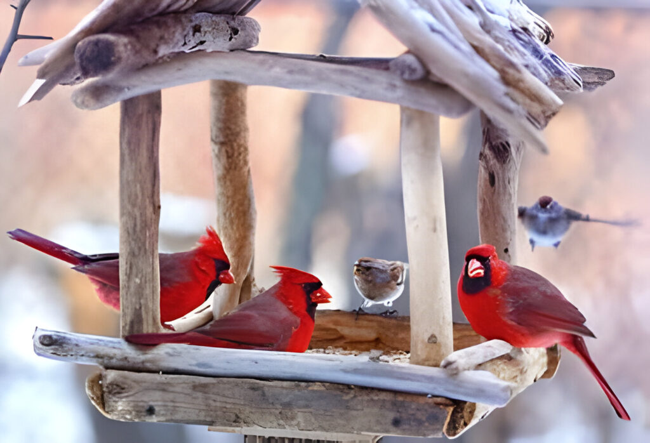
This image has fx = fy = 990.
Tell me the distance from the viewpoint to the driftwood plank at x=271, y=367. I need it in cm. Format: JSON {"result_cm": 96.2}
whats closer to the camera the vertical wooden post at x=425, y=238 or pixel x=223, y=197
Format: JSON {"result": "vertical wooden post at x=425, y=238"}
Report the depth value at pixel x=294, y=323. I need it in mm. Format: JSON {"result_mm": 1045}
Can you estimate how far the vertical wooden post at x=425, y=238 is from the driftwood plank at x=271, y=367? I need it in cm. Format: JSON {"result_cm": 19.6}
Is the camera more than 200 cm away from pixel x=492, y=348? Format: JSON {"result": false}
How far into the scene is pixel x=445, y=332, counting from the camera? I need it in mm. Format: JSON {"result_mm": 986}
